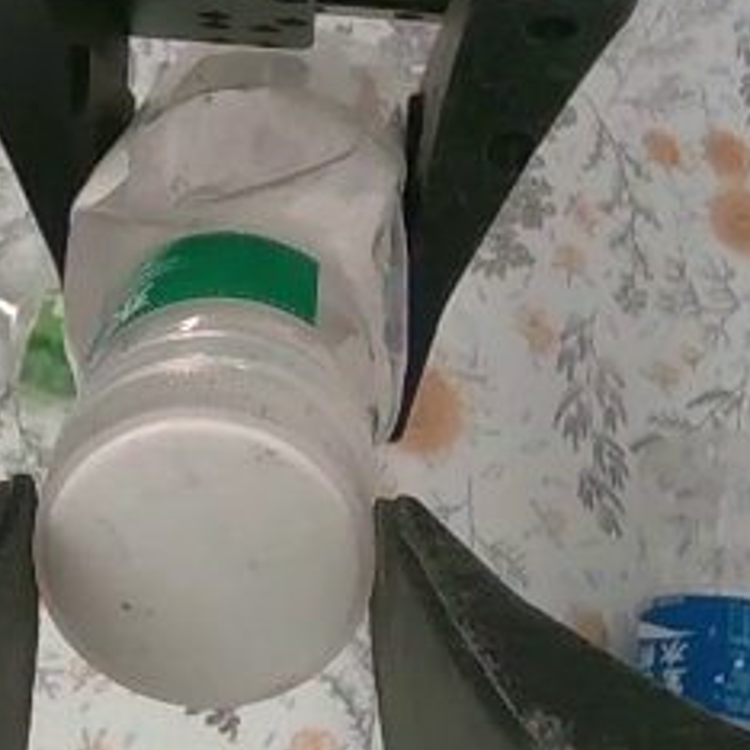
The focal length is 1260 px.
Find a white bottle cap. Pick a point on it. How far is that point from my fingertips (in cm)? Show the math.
Where the fingertips would meet: at (209, 522), depth ≈ 14.9 cm
White bottle cap: at (206, 508), depth ≈ 14.3 cm
Ahead = object depth − fingertip depth = 14.3 − 14.9 = -0.6 cm
Right of the fingertips ≈ 0.0 cm
Down from the fingertips ≈ -0.2 cm
Distance = √(ahead² + right² + down²) = √((-0.6)² + 0.0² + (-0.2)²) = 0.6 cm
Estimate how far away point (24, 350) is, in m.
0.475
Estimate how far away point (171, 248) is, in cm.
19.1
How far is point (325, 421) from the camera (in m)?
0.149
